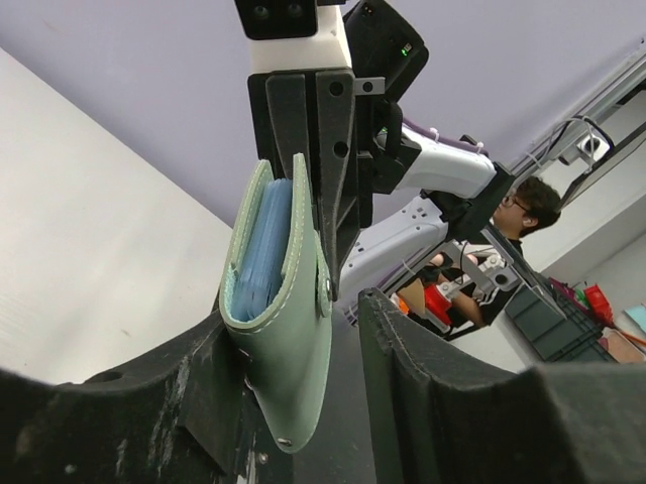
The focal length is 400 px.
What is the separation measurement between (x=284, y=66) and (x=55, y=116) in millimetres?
559

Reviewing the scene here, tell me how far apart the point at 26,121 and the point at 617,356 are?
3.090m

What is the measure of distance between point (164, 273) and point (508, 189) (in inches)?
19.28

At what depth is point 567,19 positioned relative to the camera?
0.683 metres

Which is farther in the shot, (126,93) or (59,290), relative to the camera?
(126,93)

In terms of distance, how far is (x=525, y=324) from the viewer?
267.1cm

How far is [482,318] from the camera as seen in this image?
170.6cm

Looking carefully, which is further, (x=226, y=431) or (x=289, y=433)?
(x=289, y=433)

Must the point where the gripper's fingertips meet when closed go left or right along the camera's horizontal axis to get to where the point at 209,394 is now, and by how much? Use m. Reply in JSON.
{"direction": "left", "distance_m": 0.019}

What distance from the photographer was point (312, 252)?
0.431 ft

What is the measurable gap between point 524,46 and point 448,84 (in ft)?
0.473

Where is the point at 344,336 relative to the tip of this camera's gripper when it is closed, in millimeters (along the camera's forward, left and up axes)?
(690, -47, -171)

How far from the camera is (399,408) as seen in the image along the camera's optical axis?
0.074 meters

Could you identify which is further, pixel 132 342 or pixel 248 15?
pixel 132 342

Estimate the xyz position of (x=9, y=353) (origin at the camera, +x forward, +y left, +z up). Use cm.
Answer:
(32.5, 26.3, -8.9)

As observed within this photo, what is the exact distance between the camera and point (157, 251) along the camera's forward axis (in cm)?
56.8

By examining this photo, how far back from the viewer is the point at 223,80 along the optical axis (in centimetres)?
70.1

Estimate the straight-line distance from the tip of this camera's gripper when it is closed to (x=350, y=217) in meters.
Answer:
0.114

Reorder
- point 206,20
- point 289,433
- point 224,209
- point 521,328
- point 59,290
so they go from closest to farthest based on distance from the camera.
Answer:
point 289,433, point 59,290, point 206,20, point 224,209, point 521,328

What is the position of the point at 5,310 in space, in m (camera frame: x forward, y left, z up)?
(0.348, 0.285, -0.056)

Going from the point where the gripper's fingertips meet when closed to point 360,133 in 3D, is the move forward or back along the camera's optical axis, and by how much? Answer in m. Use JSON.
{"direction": "forward", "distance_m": 0.105}

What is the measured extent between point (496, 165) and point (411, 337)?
47.9cm

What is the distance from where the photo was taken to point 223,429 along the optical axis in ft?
0.315

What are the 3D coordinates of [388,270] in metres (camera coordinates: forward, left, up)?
(0.897, -0.141, -0.054)

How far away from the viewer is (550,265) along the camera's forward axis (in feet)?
9.274

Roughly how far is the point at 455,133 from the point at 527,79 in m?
0.156

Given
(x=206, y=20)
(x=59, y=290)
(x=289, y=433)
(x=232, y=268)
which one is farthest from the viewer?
(x=206, y=20)
